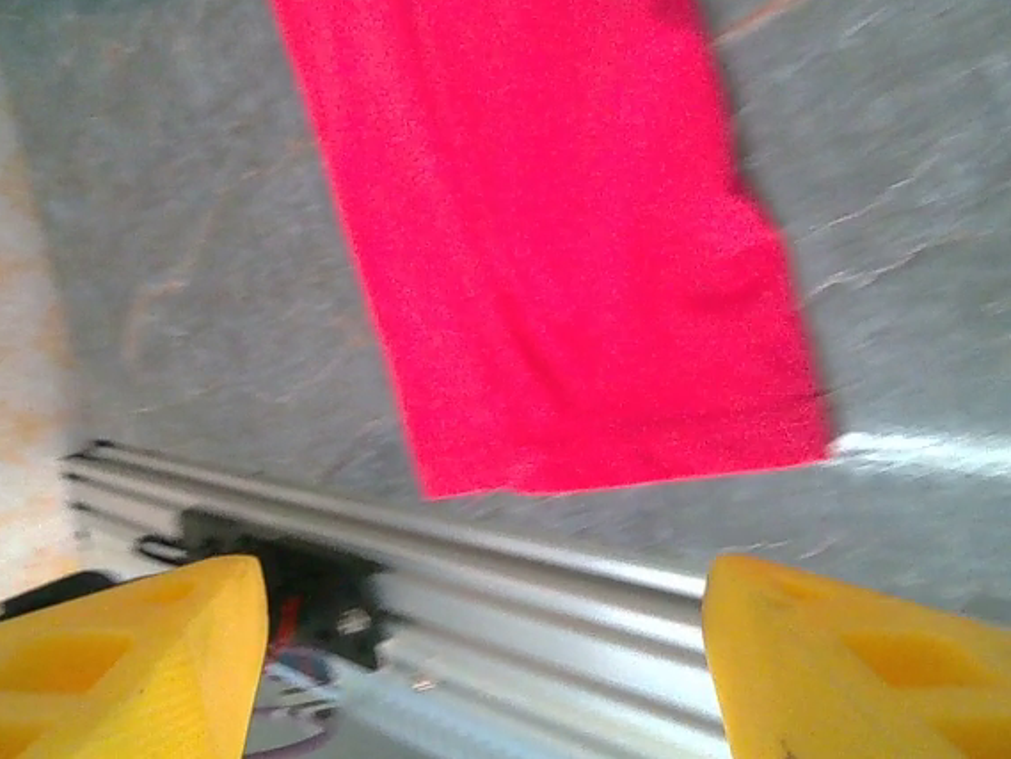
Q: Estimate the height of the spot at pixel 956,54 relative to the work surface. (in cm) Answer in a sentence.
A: It's 0.0 cm up.
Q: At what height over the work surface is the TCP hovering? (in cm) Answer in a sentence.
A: The drop is 16.6 cm.
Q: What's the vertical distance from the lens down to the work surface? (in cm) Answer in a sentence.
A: The camera is at 23.0 cm.
